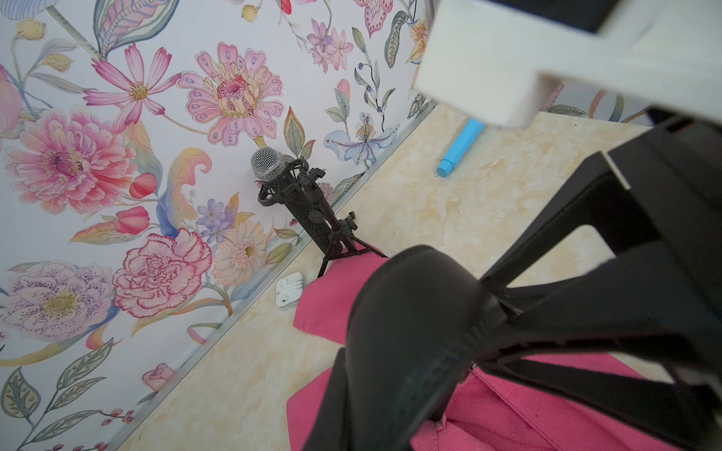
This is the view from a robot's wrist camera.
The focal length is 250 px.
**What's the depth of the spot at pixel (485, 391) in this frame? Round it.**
around 0.28 m

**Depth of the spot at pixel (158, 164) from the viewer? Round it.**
around 0.37 m

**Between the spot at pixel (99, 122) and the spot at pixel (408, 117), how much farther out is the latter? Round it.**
around 0.38 m

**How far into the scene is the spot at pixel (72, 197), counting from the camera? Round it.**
around 0.32 m

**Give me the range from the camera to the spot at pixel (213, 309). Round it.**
around 0.51 m

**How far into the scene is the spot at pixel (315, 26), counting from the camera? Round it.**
around 0.44 m

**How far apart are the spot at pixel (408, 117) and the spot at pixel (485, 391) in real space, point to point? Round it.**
around 0.60 m

